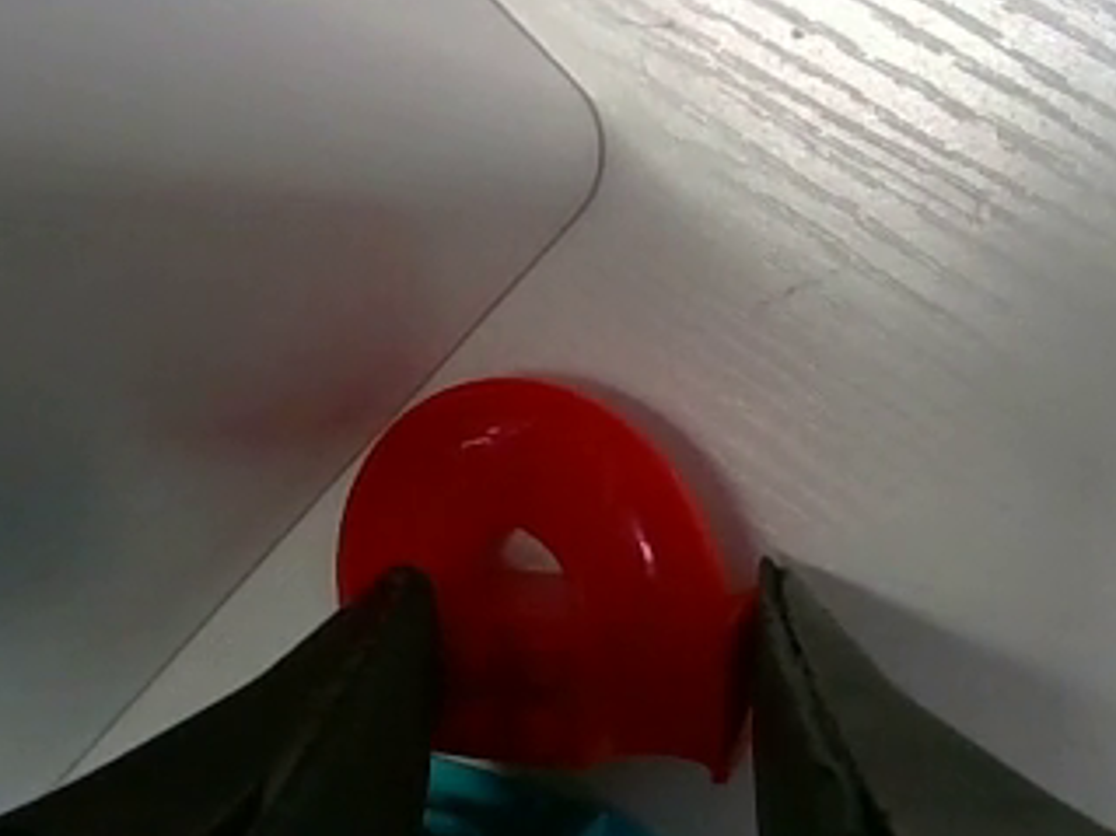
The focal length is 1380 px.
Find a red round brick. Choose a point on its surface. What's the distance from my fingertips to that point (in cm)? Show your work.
Where the fingertips would meet: at (597, 600), depth: about 14.9 cm
Red round brick: at (551, 533), depth: about 13.8 cm
Forward = object depth - fingertip depth = 13.8 - 14.9 = -1.1 cm
Right of the fingertips: about -0.4 cm
Down from the fingertips: about -0.8 cm
Straight-line distance = sqrt(forward^2 + right^2 + down^2) = sqrt((-1.1)^2 + (-0.4)^2 + (-0.8)^2) = 1.4 cm
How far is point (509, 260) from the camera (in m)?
0.14
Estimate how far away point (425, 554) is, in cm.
14.3
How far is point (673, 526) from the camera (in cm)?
13.7
